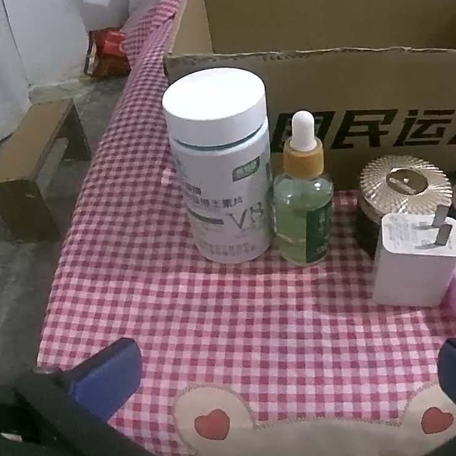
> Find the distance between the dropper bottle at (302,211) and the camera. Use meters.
0.236
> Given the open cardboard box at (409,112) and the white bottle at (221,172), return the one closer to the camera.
white bottle
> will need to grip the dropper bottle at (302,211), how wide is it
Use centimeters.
3.1
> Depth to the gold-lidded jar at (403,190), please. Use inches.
9.9
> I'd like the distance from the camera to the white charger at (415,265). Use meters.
0.224
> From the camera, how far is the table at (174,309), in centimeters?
25.0
